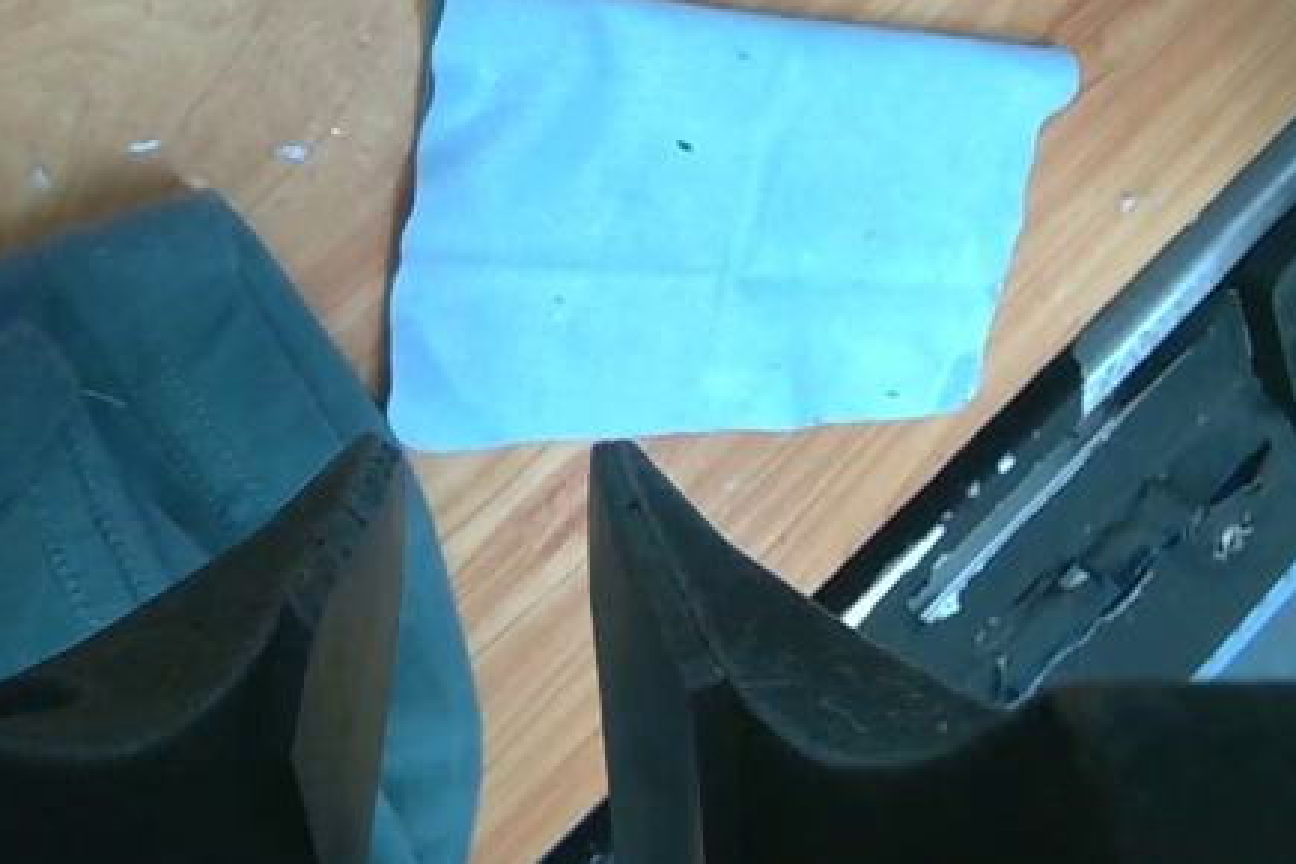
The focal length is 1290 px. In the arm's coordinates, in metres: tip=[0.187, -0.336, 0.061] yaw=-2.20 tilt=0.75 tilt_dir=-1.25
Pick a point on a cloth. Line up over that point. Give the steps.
Cloth: at (710, 230)
Spot straight below the gripper: (334, 337)
Error right in the image ≈ 0.069 m
Error up in the image ≈ 0.008 m
Image right, in the arm's axes = (cos(yaw), sin(yaw)) = (cos(-2.20), sin(-2.20)) = (-0.589, -0.808)
Image up, in the arm's axes = (-sin(yaw), cos(yaw)) = (0.808, -0.589)
Move = error right * image right + error up * image up = 0.069 * (-0.589, -0.808) + 0.008 * (0.808, -0.589) = (-0.034, -0.060) m
New position = tip + move = (0.187, -0.336) + (-0.034, -0.060) = (0.153, -0.396) m
Distance to move = sqrt((-0.034)^2 + (-0.060)^2) = 0.069 m
Lined up before moving (within 0.02 m)? 0.069 >= 0.02, so no
